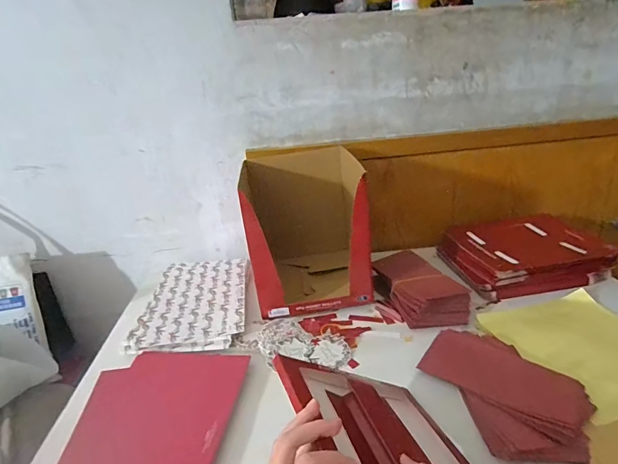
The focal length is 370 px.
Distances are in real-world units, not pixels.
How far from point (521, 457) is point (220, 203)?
68.1 centimetres

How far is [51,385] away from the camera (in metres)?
0.734

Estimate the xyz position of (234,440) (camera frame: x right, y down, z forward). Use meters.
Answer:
(-0.088, 0.248, 0.442)

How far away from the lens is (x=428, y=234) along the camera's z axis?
36.01 inches

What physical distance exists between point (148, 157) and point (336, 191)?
420mm

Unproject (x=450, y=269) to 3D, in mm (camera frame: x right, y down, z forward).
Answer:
(299, 79, 784)

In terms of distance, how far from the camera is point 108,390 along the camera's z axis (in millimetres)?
515

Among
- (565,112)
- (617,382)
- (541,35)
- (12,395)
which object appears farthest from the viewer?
(565,112)

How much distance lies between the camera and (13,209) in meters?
0.810

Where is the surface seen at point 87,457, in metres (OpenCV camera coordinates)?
(-0.252, 0.257, 0.424)

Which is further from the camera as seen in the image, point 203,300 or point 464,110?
point 464,110

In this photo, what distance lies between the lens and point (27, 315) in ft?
2.423

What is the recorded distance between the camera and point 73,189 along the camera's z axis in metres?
0.829

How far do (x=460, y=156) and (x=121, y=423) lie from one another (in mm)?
839

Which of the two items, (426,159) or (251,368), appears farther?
(426,159)

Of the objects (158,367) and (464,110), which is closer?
(158,367)

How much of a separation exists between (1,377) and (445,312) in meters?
0.750

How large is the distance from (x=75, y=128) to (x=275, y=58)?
45.9 cm

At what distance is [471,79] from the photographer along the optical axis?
81.7cm

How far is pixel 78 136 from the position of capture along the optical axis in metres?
0.809

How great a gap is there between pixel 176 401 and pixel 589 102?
1.090m

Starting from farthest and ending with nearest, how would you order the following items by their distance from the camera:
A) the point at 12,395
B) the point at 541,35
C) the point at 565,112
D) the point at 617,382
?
the point at 565,112, the point at 541,35, the point at 12,395, the point at 617,382

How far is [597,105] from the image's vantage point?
909 millimetres
